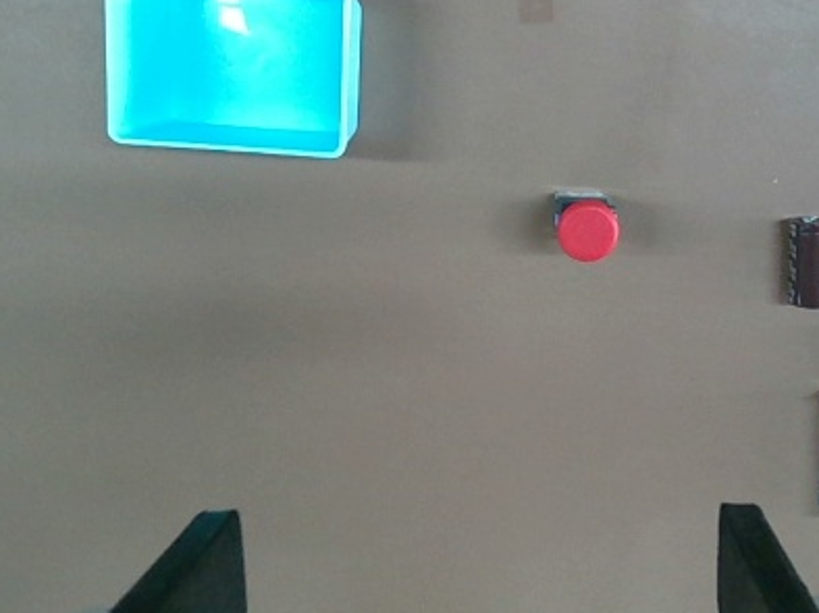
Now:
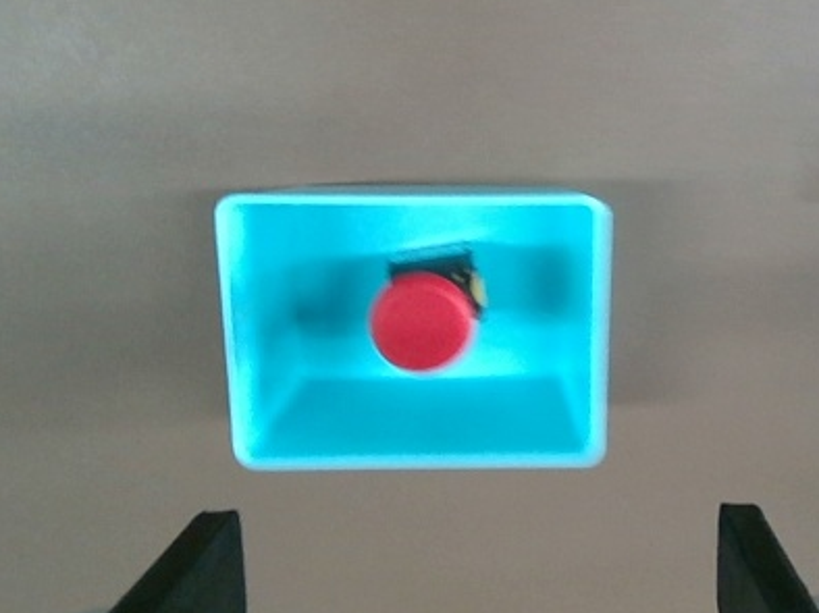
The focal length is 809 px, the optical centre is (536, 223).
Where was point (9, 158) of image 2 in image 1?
out of view
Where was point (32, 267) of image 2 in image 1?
out of view
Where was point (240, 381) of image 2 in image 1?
[113, 83]
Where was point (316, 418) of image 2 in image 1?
[169, 131]
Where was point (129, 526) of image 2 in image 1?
[44, 222]
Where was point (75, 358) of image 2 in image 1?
[16, 95]
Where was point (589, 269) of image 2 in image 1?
[346, 32]
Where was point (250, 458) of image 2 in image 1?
[117, 136]
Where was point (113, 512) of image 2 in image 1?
[34, 210]
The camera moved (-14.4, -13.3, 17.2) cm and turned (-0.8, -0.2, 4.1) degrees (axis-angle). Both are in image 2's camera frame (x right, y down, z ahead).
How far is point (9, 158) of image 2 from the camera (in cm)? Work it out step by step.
Match in image 1: out of view, so can't triangulate
Estimated depth ≈ 35.8 cm
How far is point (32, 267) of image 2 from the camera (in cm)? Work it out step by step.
Match in image 1: out of view, so can't triangulate
Estimated depth ≈ 36.7 cm
